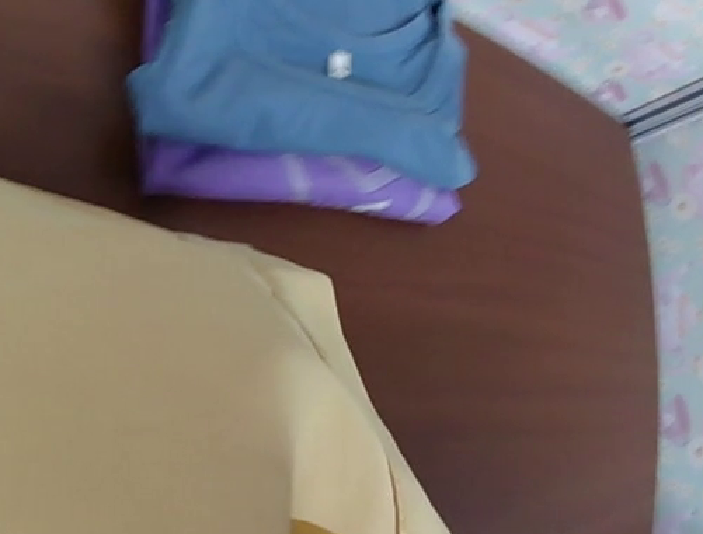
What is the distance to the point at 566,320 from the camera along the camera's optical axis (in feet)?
1.714

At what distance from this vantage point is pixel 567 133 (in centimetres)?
59.9

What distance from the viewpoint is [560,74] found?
66.5 centimetres

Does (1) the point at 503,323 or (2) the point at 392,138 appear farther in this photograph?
(1) the point at 503,323

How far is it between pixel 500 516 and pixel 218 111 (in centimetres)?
36.1

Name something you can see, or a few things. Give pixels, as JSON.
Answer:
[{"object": "yellow cloth", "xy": [59, 407]}]

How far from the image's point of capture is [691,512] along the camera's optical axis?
1.947 feet

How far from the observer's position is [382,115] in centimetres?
35.3

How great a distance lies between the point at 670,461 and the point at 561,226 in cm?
36.5

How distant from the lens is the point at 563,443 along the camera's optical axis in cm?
48.9

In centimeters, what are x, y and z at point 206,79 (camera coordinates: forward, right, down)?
(28.3, -7.2, -9.5)

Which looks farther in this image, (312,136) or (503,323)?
(503,323)

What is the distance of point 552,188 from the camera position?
21.72 inches

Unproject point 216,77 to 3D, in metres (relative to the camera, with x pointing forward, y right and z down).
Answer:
(0.287, -0.068, -0.097)

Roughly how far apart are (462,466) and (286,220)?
218 millimetres

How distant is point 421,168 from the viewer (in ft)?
1.234

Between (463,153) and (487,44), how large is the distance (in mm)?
207

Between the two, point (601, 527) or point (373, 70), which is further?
point (601, 527)
